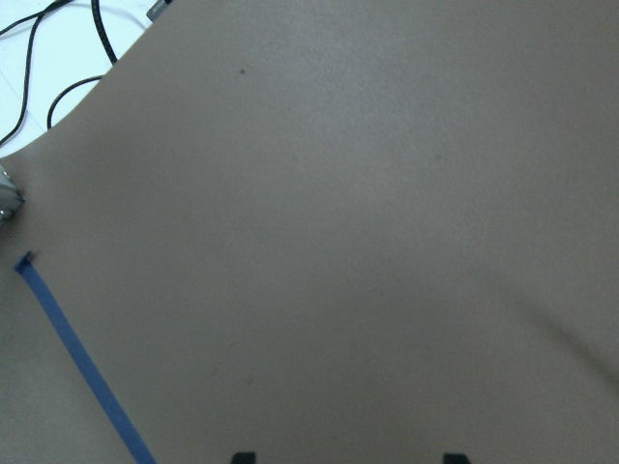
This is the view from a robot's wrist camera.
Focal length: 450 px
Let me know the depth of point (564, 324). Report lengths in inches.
7.9 inches from the camera.
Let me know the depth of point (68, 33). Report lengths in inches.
18.1 inches from the camera.
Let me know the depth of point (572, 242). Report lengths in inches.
8.1 inches from the camera.
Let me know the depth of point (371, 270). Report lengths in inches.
9.0 inches from the camera.
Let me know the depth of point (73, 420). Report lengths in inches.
10.3 inches from the camera.
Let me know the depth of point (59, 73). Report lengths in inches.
17.9 inches from the camera.
